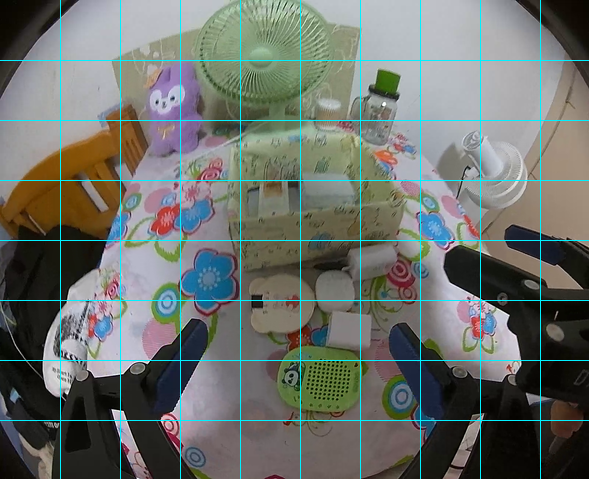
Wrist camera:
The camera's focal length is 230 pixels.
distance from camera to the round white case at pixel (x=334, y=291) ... 257 millimeters.
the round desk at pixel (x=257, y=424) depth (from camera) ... 191 millimeters.
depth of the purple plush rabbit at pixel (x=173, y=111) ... 349 millimeters.
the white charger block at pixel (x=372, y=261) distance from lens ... 252 millimeters.
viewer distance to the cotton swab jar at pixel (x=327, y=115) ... 454 millimeters.
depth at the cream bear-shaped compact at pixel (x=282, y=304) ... 258 millimeters.
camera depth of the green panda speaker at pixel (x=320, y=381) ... 216 millimeters.
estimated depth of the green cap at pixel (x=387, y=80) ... 335 millimeters.
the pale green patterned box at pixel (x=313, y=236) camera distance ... 242 millimeters.
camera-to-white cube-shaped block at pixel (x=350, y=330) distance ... 228 millimeters.
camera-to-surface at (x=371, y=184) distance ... 290 millimeters.
